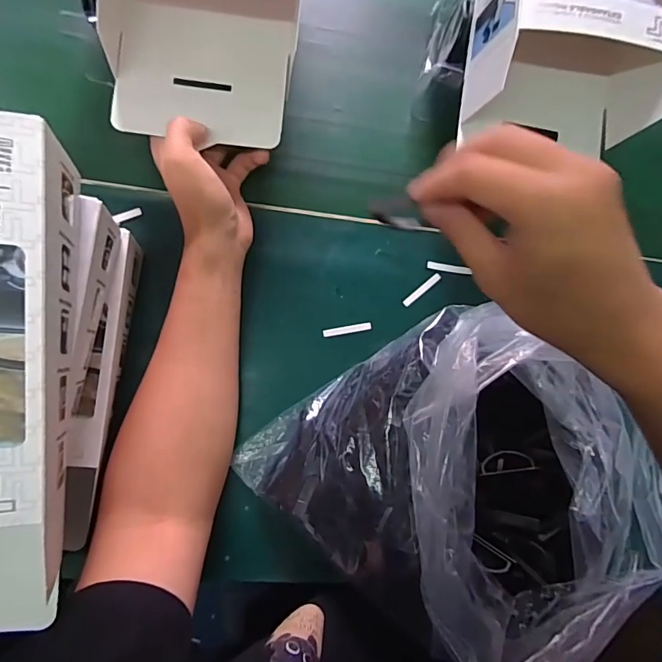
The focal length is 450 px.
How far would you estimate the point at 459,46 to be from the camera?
41.5 centimetres

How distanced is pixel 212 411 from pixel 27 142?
217mm

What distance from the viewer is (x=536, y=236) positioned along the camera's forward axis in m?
0.192

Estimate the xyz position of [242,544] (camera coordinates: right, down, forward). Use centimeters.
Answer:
(-7.8, 18.9, 39.1)

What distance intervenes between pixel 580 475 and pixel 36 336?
1.223ft

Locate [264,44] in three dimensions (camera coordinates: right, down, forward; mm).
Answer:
(-50, -217, 358)

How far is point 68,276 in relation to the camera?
0.811 feet

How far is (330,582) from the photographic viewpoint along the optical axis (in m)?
0.359

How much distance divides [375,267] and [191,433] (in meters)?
0.225

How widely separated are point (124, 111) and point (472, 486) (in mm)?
384

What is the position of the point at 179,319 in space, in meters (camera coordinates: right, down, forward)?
(-0.116, -0.008, 0.349)

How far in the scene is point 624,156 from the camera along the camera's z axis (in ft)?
1.876

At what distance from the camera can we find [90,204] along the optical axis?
10.60 inches

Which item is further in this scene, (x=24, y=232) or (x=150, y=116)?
(x=150, y=116)

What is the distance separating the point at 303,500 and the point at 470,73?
0.390m

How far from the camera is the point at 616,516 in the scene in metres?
0.336

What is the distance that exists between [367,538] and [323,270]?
0.236 meters

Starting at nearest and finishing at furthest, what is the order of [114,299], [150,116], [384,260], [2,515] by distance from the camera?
[2,515]
[114,299]
[150,116]
[384,260]

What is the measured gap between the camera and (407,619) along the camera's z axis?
34.7 cm

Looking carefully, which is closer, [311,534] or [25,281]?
[25,281]

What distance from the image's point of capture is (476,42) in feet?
1.302

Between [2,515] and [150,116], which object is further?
[150,116]

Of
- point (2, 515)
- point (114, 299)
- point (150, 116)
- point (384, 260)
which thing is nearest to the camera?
point (2, 515)
